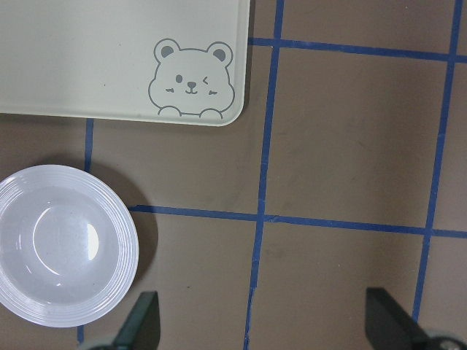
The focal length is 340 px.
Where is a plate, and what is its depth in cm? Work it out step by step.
Pixel: (66, 255)
Edge pixels: (69, 167), (69, 327)
Size in pixels = 327 − 167 = 160 px
Physical size ≈ 21.9 cm
Depth = focal length × physical size ÷ size in pixels = 340 × 21.9 ÷ 160 = 46.5 cm
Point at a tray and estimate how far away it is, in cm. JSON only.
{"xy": [109, 51], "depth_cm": 44.9}
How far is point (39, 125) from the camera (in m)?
0.46
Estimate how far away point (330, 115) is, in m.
0.46
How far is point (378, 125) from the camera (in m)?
0.46
